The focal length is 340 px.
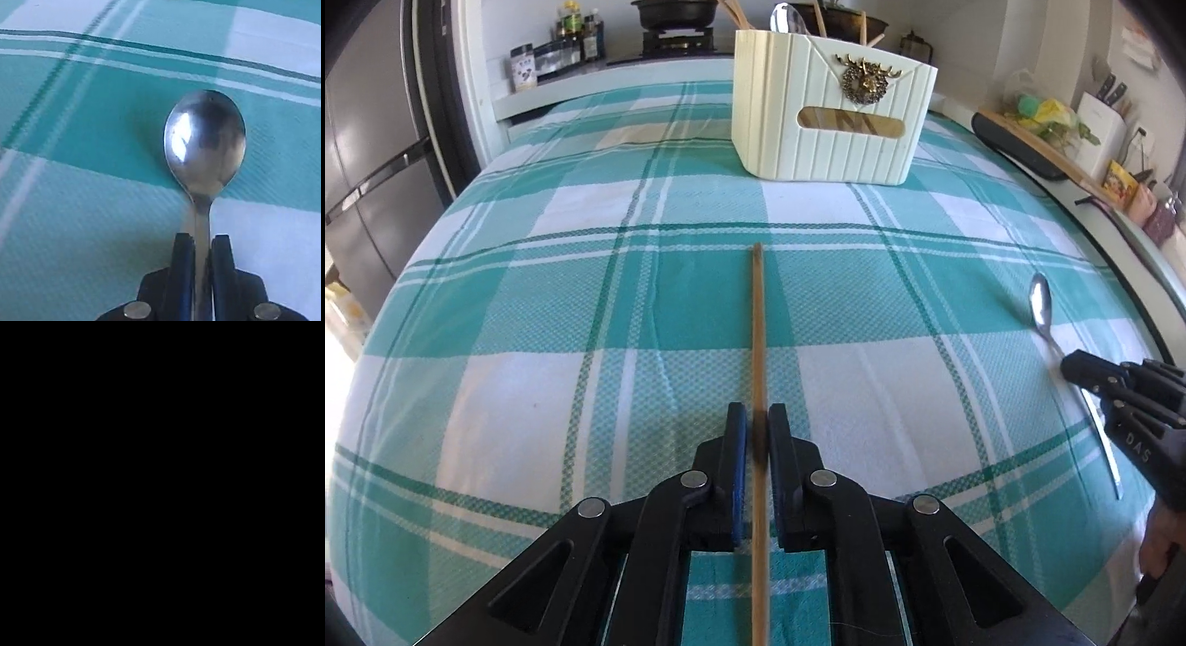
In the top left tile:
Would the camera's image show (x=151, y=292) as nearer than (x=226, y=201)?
Yes

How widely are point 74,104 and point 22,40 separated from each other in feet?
0.27

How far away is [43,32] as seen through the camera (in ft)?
0.71

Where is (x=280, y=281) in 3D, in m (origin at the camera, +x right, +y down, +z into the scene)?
(0.045, 0.047, 0.119)

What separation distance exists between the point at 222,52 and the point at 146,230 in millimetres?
127

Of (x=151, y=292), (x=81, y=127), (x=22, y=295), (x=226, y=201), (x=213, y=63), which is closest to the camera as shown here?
(x=151, y=292)

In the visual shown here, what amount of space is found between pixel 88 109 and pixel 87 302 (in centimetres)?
9.7

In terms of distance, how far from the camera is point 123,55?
0.20 meters

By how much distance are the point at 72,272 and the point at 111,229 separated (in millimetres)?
24

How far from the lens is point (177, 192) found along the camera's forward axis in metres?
0.14

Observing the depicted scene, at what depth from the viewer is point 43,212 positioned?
0.446 ft

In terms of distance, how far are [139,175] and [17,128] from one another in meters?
0.07

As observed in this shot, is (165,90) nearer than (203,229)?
No

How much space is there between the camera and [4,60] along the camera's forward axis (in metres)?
0.20

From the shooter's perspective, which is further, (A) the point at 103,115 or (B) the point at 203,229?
(A) the point at 103,115

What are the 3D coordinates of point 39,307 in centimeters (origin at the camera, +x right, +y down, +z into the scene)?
(-4.5, 5.3, 11.2)

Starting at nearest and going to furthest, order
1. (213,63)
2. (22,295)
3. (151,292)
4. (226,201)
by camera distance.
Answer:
(151,292)
(22,295)
(226,201)
(213,63)

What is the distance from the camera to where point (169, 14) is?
0.23 meters

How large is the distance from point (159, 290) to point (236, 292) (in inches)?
0.81

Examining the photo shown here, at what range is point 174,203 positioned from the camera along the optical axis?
0.460ft

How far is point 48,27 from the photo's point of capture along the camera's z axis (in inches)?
8.67

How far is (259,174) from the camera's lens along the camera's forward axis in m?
0.15

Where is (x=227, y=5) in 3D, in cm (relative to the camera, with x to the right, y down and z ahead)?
(5.0, -12.2, 24.4)
